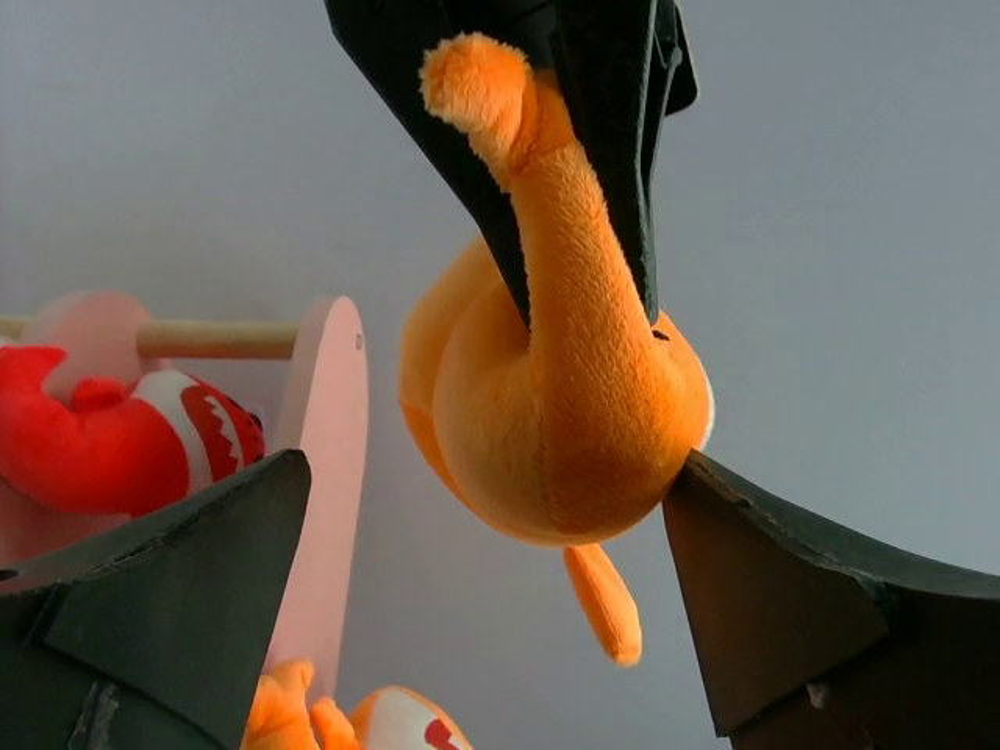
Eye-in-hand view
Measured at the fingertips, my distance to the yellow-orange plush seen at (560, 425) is 4.1 centimetres.
